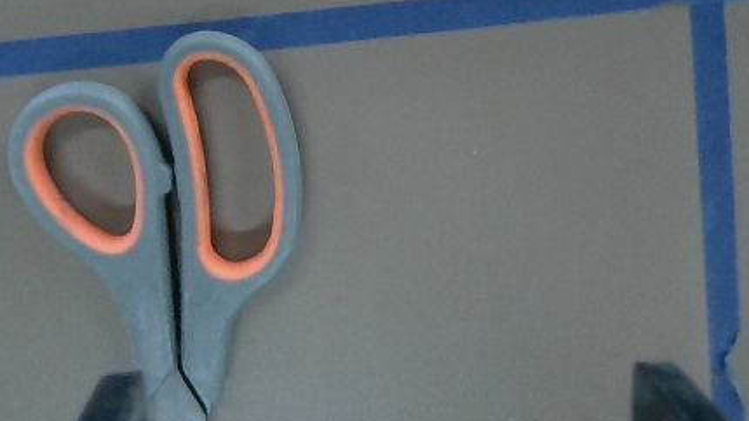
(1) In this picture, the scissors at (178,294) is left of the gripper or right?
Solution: Left
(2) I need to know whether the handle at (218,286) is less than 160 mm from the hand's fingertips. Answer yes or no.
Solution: Yes
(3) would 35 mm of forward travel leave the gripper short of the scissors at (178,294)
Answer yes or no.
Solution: Yes
